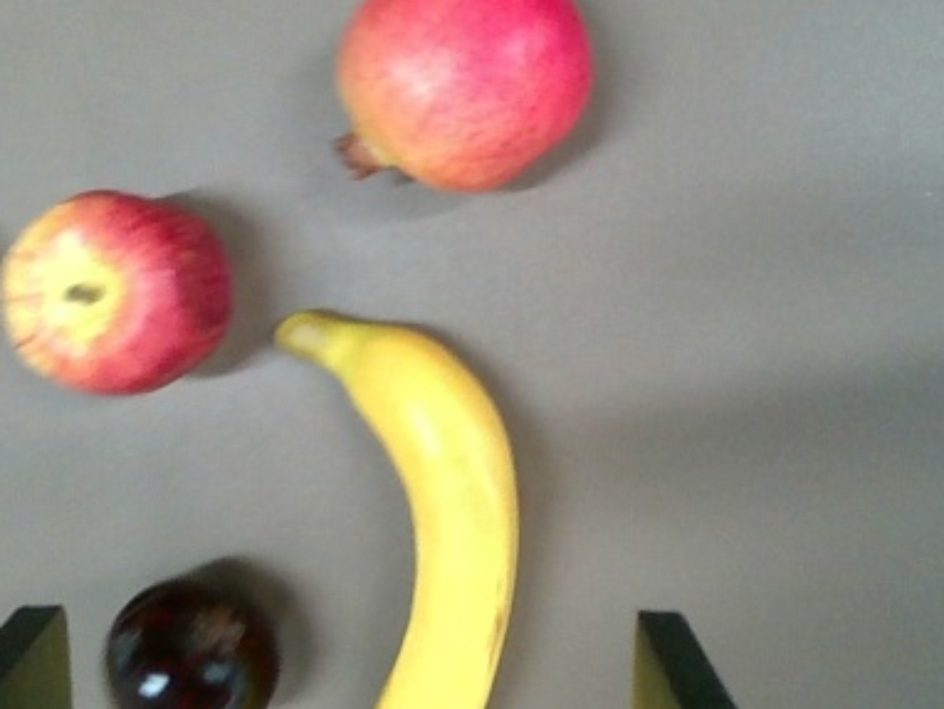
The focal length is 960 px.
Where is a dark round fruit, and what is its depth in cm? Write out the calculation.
Position in the image: (193, 663)
Endpoints: (117, 701), (267, 626)
Size in the image = sqrt((267 - 117)**2 + (701 - 626)**2) = 168 px
Actual size ~ 5.5 cm
Depth = focal length * actual size / size in the image = 960 * 5.5 / 168 = 31.4 cm
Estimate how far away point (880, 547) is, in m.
0.327
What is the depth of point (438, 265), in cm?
34.9
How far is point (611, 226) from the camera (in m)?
0.337
